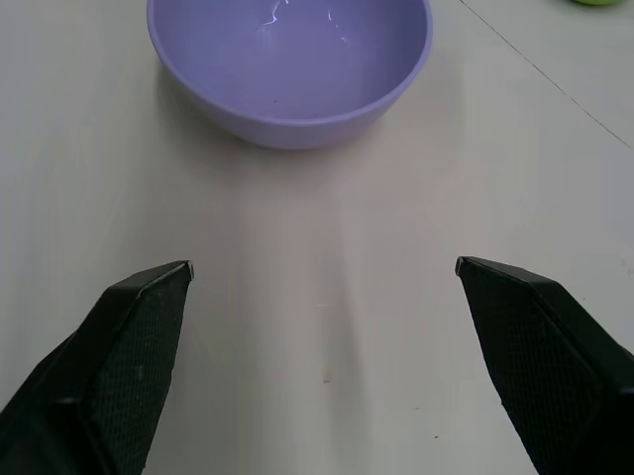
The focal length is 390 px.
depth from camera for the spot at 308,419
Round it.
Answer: around 0.18 m
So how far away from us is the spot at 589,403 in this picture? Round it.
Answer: around 0.06 m
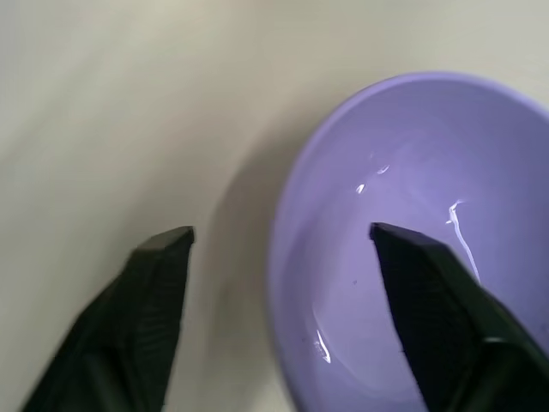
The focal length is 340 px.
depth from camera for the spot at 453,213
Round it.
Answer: around 0.15 m
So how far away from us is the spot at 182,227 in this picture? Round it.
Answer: around 0.10 m
